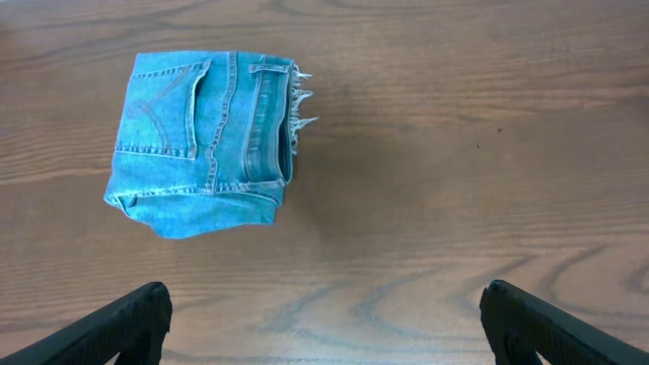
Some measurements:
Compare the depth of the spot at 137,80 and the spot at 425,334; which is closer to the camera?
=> The spot at 425,334
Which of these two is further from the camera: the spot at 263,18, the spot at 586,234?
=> The spot at 263,18
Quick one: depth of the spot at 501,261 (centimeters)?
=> 38.0 cm
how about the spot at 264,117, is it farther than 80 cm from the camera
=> No
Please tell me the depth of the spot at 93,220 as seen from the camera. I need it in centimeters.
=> 42.8 cm
